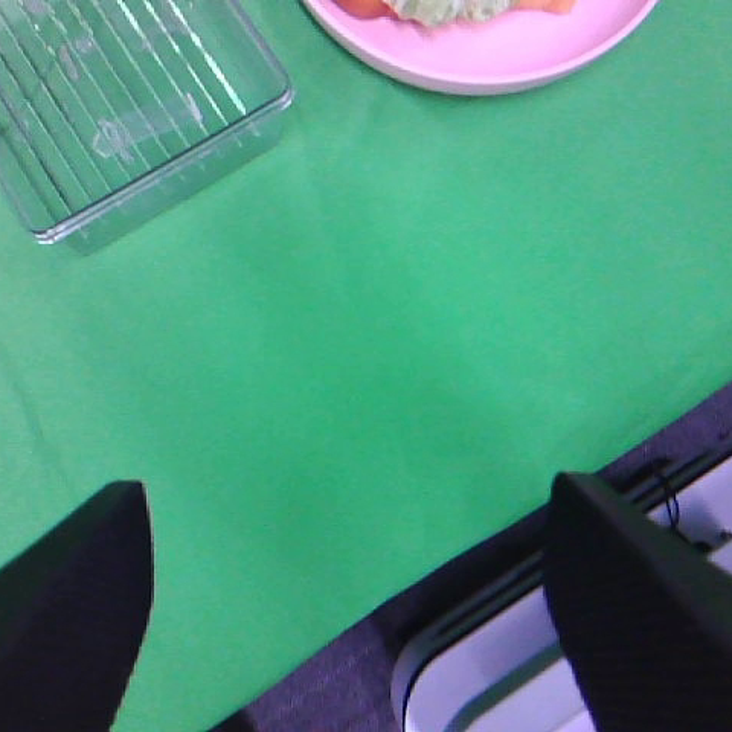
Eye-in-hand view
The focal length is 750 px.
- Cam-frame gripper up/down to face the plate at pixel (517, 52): Up.
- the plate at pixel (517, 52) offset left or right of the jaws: 0.093 m to the right.
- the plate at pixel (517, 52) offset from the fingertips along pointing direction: 0.315 m.
